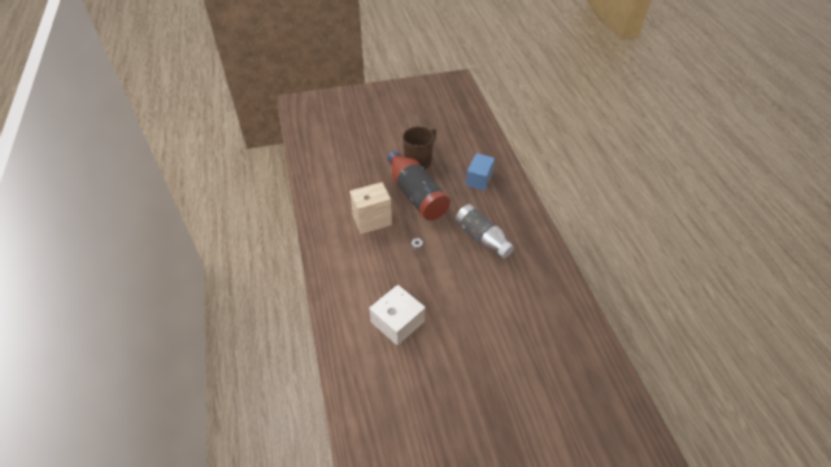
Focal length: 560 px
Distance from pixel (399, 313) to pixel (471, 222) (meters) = 0.259
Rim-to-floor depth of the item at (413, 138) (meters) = 0.071
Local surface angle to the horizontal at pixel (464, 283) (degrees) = 0
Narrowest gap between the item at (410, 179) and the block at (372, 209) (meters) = 0.048
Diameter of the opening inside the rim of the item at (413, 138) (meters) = 0.068
